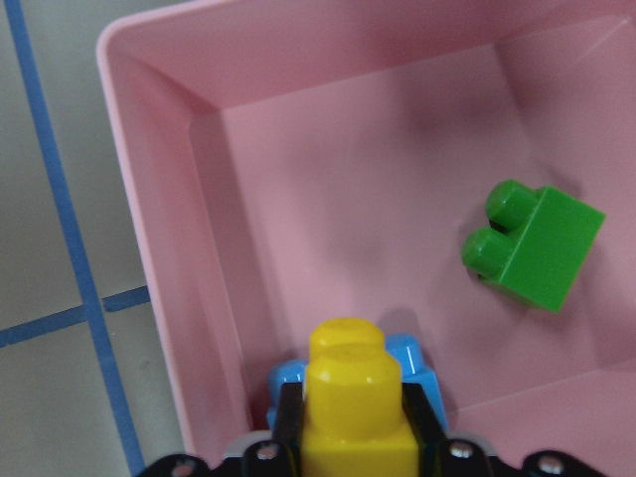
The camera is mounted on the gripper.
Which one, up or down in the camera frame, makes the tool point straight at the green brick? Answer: Up.
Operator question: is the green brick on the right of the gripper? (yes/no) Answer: Yes.
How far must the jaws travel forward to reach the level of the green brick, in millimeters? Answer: 102 mm.
